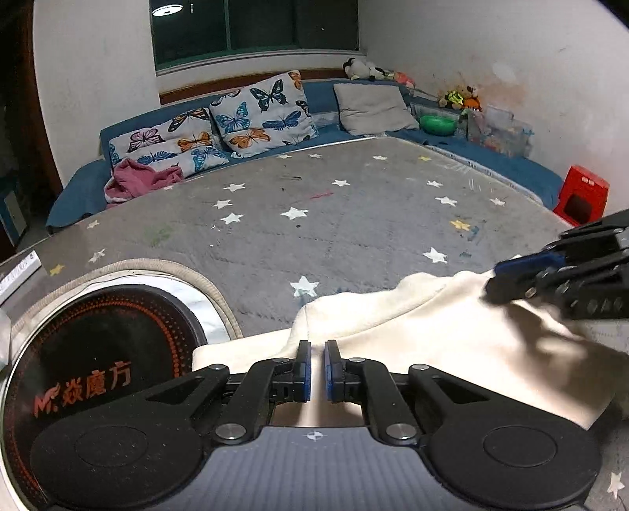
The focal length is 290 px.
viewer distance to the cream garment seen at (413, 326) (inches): 6.8
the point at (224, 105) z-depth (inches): 55.6
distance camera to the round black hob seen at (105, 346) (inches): 7.5
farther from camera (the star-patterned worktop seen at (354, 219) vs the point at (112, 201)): point at (112, 201)
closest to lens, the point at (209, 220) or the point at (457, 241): point at (457, 241)
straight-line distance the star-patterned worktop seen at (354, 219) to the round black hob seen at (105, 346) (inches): 10.6
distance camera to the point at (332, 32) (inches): 84.0
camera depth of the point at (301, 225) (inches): 11.8
